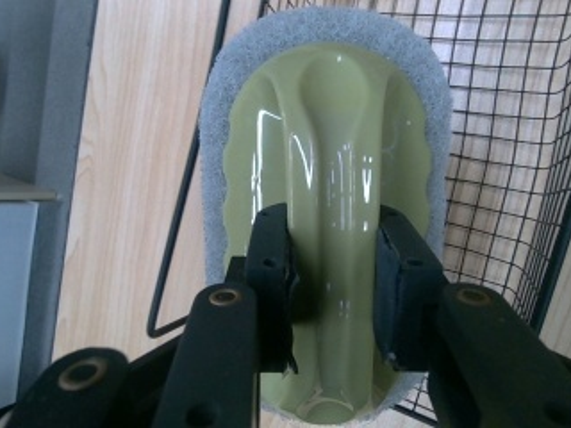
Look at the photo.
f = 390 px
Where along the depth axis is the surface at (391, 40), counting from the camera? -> approx. 99 millimeters
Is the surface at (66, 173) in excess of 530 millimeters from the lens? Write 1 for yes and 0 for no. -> 1
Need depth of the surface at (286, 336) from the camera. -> approx. 78 millimeters
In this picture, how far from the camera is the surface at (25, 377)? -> approx. 1346 millimeters
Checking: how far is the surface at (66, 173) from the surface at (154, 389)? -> approx. 1431 millimeters
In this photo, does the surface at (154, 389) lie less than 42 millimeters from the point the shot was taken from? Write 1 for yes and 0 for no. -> 0
